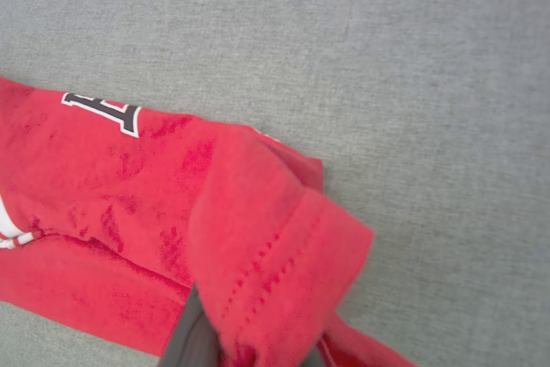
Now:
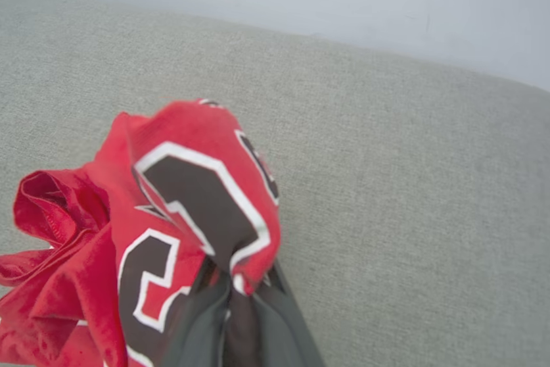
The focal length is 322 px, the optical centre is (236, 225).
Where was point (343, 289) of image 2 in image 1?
[487, 104]
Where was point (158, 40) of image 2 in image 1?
out of view
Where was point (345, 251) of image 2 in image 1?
[486, 50]
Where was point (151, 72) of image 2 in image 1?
out of view
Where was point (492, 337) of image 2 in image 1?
out of view
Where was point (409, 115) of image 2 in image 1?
out of view
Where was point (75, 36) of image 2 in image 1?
out of view
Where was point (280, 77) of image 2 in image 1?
out of view
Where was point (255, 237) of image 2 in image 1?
moved
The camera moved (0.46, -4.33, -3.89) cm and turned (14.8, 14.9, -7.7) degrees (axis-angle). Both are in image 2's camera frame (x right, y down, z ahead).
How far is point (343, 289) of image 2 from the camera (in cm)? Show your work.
Match in image 1: (487, 104)
Lens distortion: too large to triangulate
Estimated depth ≈ 21.4 cm
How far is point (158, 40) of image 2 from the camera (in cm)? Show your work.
Match in image 1: out of view, so can't triangulate
Estimated depth ≈ 34.2 cm
